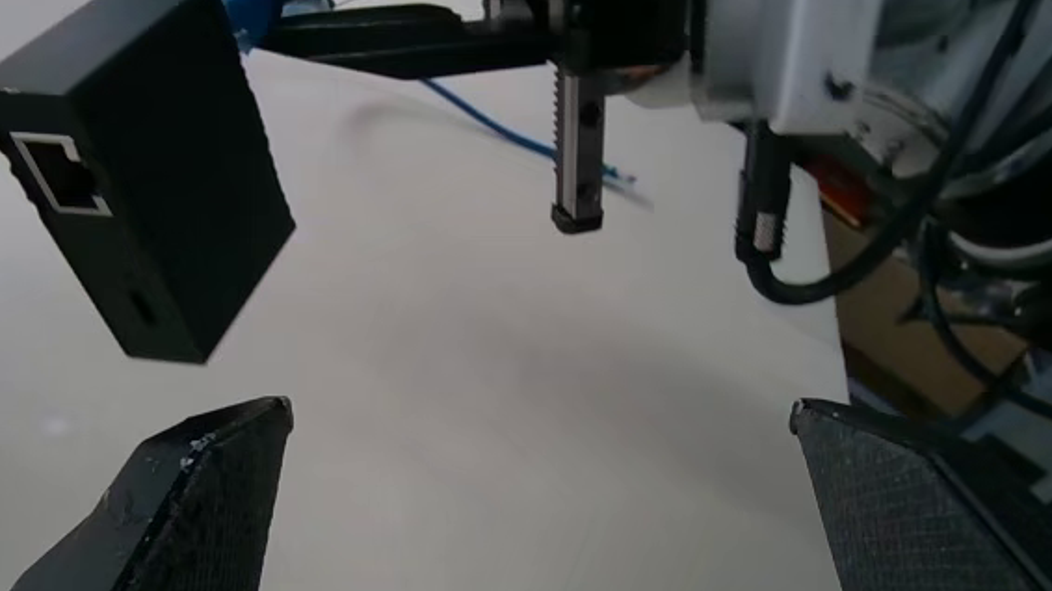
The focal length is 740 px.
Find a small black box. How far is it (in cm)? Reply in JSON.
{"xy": [123, 116], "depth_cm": 10.7}
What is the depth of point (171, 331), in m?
0.128
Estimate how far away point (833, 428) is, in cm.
9.3
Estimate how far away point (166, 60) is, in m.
0.113
